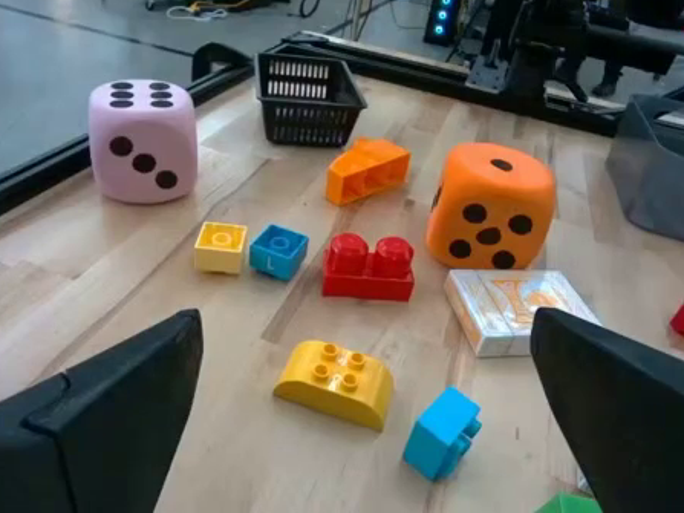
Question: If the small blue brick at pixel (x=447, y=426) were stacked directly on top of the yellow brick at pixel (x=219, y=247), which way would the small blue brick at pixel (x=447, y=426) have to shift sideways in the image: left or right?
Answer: left

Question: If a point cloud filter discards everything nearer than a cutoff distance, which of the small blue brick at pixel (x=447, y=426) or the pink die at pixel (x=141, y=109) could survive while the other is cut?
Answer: the pink die

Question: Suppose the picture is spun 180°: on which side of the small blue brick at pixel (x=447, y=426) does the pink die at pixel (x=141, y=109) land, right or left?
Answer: right

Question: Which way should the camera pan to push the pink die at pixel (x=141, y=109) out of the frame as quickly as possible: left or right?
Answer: right

